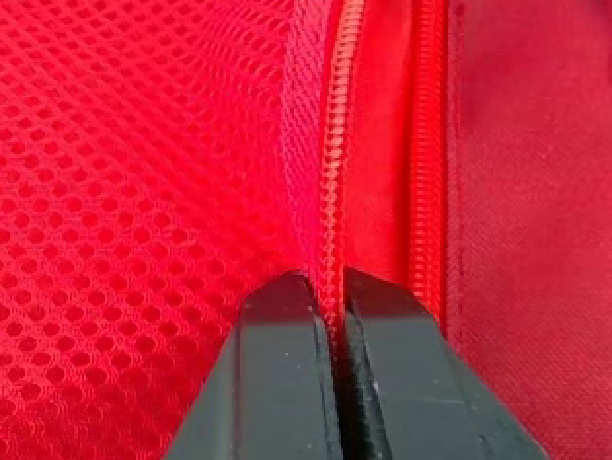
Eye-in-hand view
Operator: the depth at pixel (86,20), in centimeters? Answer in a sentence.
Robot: Pixel (86,20) has a depth from the camera of 14.2 cm.
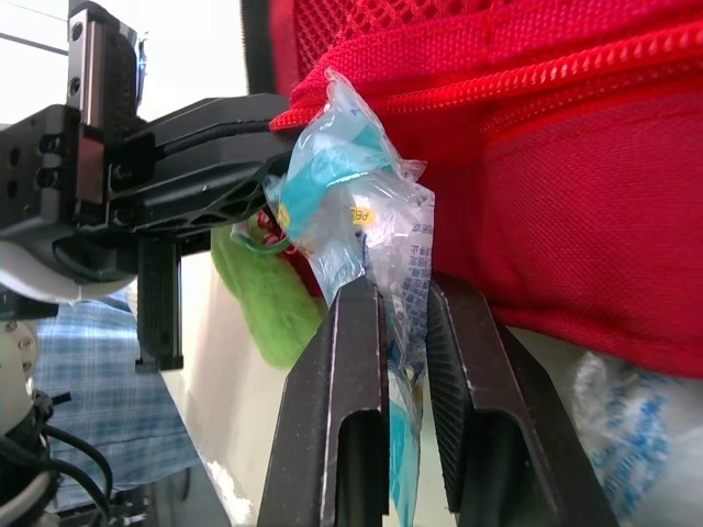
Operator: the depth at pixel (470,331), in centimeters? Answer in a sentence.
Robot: Pixel (470,331) has a depth from the camera of 6.9 cm.
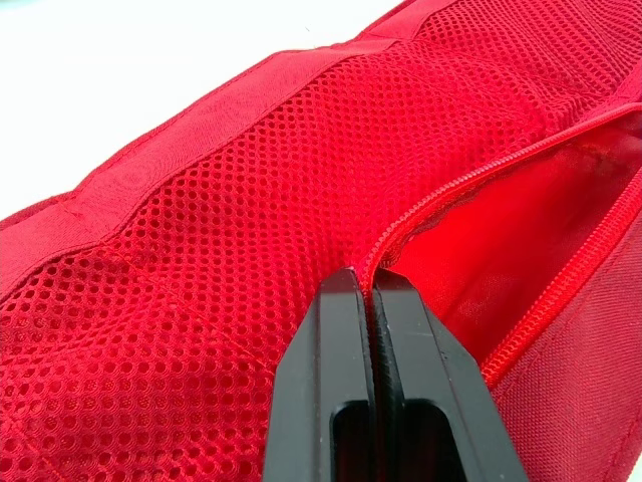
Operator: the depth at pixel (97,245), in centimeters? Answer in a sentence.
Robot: Pixel (97,245) has a depth from the camera of 10.1 cm.
